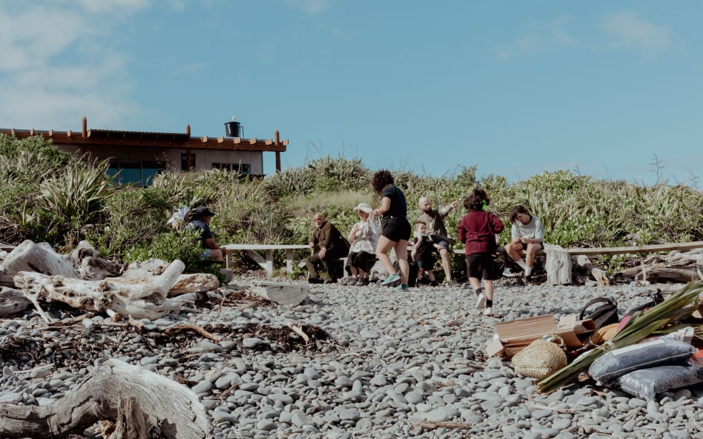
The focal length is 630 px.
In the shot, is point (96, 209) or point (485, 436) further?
point (96, 209)

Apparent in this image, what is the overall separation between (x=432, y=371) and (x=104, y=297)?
2.99 metres

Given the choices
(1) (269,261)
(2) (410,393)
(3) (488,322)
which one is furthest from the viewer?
(1) (269,261)

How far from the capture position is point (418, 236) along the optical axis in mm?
9938

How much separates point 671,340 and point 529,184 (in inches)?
380

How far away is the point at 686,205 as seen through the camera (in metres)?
11.8

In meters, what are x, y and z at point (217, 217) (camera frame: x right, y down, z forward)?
(-3.06, -0.05, 14.52)

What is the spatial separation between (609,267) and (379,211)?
4.47m

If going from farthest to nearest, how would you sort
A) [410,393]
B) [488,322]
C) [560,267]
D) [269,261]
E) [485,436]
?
[269,261]
[560,267]
[488,322]
[410,393]
[485,436]

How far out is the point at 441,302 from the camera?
7.64 meters

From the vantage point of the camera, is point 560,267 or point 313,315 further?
point 560,267

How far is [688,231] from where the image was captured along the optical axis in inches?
446

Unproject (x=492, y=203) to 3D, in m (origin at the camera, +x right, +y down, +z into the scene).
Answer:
(2.85, -0.33, 12.86)

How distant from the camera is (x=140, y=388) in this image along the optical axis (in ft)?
11.1

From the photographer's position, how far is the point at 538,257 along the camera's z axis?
10.2 meters

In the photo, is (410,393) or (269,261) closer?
(410,393)

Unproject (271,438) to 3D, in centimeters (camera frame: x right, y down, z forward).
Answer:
(-45, 122, 354)

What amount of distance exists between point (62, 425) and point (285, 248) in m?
8.60

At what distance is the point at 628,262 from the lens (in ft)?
33.4

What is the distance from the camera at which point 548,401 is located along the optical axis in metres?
4.12

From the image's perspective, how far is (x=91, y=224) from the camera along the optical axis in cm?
1039

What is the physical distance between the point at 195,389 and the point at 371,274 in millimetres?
6279

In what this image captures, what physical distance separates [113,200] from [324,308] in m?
4.99
